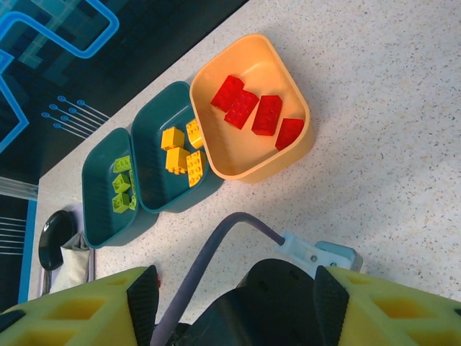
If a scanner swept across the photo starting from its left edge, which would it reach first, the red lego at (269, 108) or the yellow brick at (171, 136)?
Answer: the yellow brick
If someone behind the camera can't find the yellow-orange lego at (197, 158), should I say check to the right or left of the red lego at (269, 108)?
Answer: left
